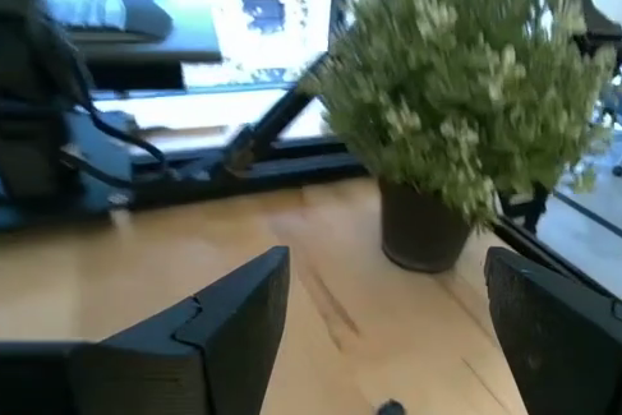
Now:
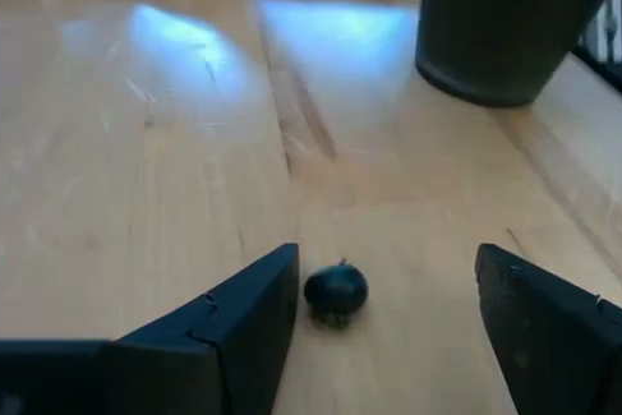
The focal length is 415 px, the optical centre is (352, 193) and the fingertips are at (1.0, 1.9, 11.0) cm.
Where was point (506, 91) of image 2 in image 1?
[439, 262]
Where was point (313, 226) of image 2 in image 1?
[365, 384]
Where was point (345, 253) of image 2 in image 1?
[388, 396]
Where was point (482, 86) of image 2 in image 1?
[425, 261]
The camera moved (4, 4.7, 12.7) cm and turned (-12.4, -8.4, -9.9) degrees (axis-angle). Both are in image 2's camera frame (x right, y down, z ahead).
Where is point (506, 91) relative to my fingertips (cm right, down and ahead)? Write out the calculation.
In image 1: (439, 262)
Lens distortion: small
Corrected for the turn = (439, 262) rotated by (12.4, 8.4, 9.9) degrees = (497, 192)
Disparity in y = 192 − 91 = 101 px
Pixels from centre = 192 − 193 = -1 px
Depth = (focal length × move down − pixels from centre × move ahead) / disparity = (415 × 4.7 − (-1) × 12.7) / 101 = (1950.5 − (-12.7)) / 101 = 1963.2 / 101 = 19.4 cm
Right of the camera = (x − centre x) × depth / focal length = (506 − 352) × 19.4 / 415 = 7.2 cm
Down from the camera = (y − centre y) × depth / focal length = (91 − 193) × 19.4 / 415 = -4.8 cm
Offset = (right, down, depth) − fingertips = (7.2, -4.8, 19.4) − (1.0, 1.9, 11.0) = (6.2, -6.7, 8.4) cm
Between the fingers? no
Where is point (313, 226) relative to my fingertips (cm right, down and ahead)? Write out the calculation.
In image 1: (365, 384)
Lens distortion: small
Corrected for the turn = (365, 384) rotated by (12.4, 8.4, 9.9) degrees = (400, 290)
Disparity in x = 400 − 313 = 87 px
Pixels from centre = 400 − 352 = 48 px
Depth = (focal length × move right − pixels from centre × move ahead) / disparity = (415 × 4 − 48 × 12.7) / 87 = (1660 − 609.6) / 87 = 1050.4 / 87 = 12.1 cm
Right of the camera = (x − centre x) × depth / focal length = (313 − 352) × 12.1 / 415 = -1.1 cm
Down from the camera = (y − centre y) × depth / focal length = (226 − 193) × 12.1 / 415 = 1.0 cm
Offset = (right, down, depth) − fingertips = (-1.1, 1.0, 12.1) − (1.0, 1.9, 11.0) = (-2.1, -0.9, 1.1) cm
Between the fingers? maybe
